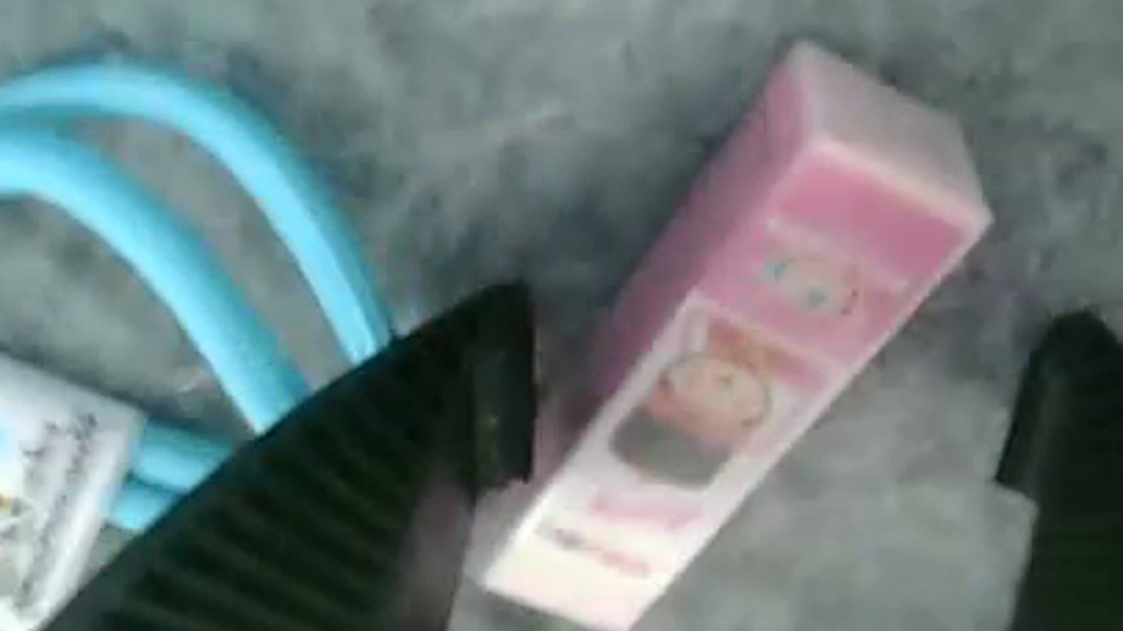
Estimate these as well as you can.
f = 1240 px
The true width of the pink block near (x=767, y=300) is two centimetres.
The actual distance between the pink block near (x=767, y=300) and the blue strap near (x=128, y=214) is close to six centimetres.
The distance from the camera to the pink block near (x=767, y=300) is ten centimetres.
